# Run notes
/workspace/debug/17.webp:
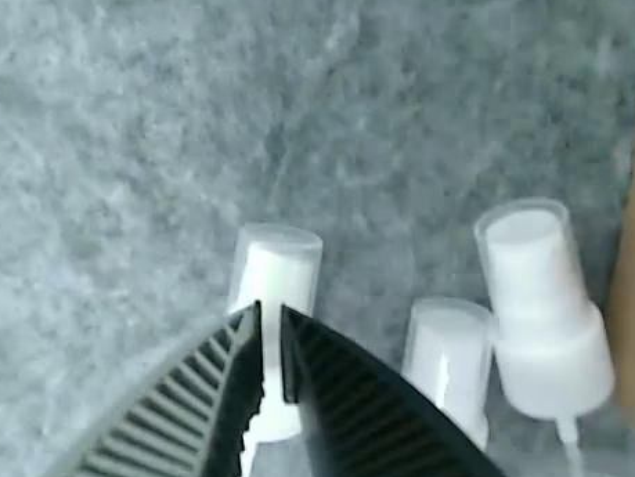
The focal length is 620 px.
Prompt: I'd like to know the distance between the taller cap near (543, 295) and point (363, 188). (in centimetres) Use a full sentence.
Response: The taller cap near (543, 295) and point (363, 188) sit about 4.2 cm from each other.

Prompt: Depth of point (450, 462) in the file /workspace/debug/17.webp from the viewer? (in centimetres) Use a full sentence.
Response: Seen from the camera, point (450, 462) in the file /workspace/debug/17.webp lies at a depth of 9.0 cm.

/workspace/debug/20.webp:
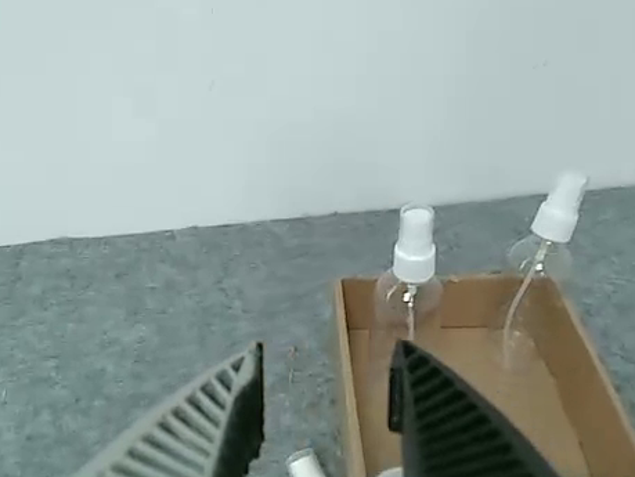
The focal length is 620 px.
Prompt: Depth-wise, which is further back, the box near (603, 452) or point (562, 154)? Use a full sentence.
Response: Comparing point (562, 154) and the box near (603, 452), the more distant object is point (562, 154).

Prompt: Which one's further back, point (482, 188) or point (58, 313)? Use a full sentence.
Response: Depth comparison of point (482, 188) and point (58, 313): the farther is point (482, 188).

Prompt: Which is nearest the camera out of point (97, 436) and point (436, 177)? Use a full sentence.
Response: Of point (97, 436) and point (436, 177), the shallower in depth is point (97, 436).

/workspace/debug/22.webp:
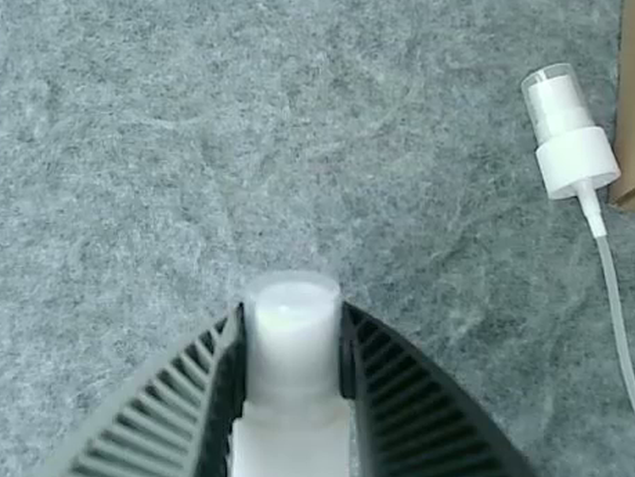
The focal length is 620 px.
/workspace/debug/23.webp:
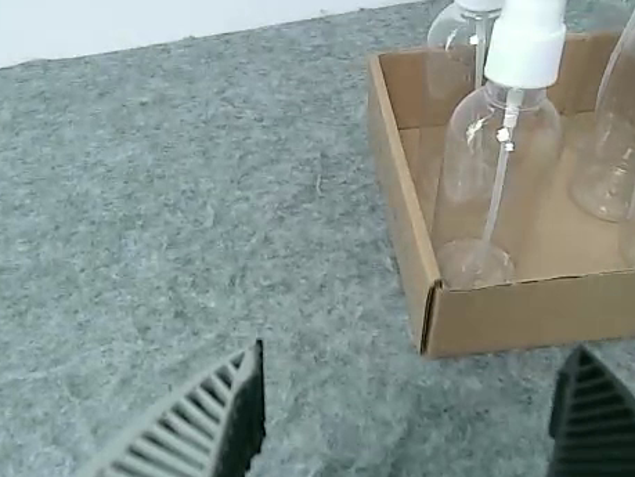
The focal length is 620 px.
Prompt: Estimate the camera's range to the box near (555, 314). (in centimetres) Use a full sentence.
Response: The distance from the camera to the box near (555, 314) is 22.9 cm.

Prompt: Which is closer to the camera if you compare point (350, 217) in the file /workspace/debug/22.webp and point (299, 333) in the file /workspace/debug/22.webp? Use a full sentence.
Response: Of point (350, 217) in the file /workspace/debug/22.webp and point (299, 333) in the file /workspace/debug/22.webp, the camera is closer to point (299, 333) in the file /workspace/debug/22.webp.

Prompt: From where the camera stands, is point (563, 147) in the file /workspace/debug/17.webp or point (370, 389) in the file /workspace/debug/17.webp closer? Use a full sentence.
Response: Of point (563, 147) in the file /workspace/debug/17.webp and point (370, 389) in the file /workspace/debug/17.webp, the lower depth value goes to point (370, 389) in the file /workspace/debug/17.webp.

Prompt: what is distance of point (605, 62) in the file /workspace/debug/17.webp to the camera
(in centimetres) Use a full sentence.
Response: The picture puts point (605, 62) in the file /workspace/debug/17.webp at a depth of 12.5 cm.

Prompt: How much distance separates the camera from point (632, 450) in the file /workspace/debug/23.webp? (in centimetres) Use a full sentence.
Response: Point (632, 450) in the file /workspace/debug/23.webp is at a depth of 9.7 cm.

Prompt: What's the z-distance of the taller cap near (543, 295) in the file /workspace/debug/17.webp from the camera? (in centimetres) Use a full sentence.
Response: The distance from the camera to the taller cap near (543, 295) in the file /workspace/debug/17.webp comes out to 12.4 cm.

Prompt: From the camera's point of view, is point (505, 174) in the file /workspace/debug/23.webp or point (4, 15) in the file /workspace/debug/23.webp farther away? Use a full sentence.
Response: Comparing point (505, 174) in the file /workspace/debug/23.webp and point (4, 15) in the file /workspace/debug/23.webp, the more distant object is point (4, 15) in the file /workspace/debug/23.webp.

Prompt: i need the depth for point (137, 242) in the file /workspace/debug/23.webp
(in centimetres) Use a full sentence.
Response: The estimated depth of point (137, 242) in the file /workspace/debug/23.webp from the camera is 29.7 cm.

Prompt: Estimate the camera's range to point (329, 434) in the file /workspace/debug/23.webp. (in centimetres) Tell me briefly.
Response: The depth of point (329, 434) in the file /workspace/debug/23.webp is 22.6 cm.

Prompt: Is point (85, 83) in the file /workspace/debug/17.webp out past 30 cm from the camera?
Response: no

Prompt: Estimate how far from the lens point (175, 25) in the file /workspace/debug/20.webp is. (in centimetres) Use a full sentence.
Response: The range from the camera to point (175, 25) in the file /workspace/debug/20.webp is 51.7 cm.

